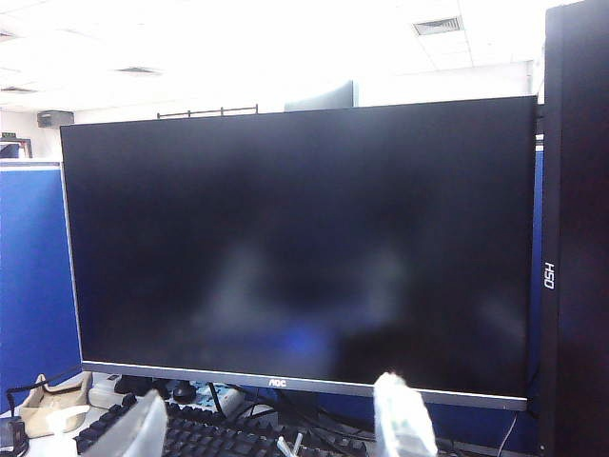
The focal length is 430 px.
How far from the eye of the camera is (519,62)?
19.045ft

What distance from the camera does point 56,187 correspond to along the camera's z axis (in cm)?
86.8

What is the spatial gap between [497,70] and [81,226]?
6.305 metres

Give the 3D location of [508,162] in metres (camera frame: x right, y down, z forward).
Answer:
(0.226, -0.074, 0.496)

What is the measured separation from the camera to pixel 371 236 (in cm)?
53.9

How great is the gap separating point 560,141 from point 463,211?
0.123m

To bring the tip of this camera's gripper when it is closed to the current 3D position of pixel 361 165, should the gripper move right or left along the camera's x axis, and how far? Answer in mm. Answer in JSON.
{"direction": "right", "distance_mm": 72}

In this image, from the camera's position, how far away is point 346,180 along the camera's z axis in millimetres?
536

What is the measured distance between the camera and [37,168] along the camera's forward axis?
0.829 meters

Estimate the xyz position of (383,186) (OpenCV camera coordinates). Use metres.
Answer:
(0.089, -0.050, 0.528)

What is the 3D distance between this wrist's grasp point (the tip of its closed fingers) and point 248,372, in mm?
533

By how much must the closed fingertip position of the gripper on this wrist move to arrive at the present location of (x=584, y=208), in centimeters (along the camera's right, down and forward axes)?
(28.4, -5.6, 34.0)

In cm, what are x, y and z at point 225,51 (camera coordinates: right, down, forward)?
(-104.4, -217.6, 539.8)

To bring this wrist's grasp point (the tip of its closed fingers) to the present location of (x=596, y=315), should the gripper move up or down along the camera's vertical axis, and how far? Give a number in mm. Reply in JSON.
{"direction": "down", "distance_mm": 52}

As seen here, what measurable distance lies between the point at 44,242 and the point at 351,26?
192.52 inches

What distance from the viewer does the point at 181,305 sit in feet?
1.994

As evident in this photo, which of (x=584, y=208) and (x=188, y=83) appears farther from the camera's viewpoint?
(x=188, y=83)

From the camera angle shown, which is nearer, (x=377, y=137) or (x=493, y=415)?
(x=377, y=137)

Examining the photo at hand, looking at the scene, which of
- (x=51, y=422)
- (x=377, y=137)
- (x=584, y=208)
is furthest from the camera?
(x=51, y=422)

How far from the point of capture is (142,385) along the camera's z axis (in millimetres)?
771

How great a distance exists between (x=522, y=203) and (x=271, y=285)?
322mm

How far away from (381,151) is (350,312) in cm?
20.7

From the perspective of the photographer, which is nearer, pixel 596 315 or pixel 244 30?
pixel 596 315

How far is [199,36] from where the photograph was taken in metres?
5.187

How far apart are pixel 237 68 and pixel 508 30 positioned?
3.336m

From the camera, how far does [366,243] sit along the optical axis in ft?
1.775

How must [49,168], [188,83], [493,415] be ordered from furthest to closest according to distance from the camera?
1. [188,83]
2. [49,168]
3. [493,415]
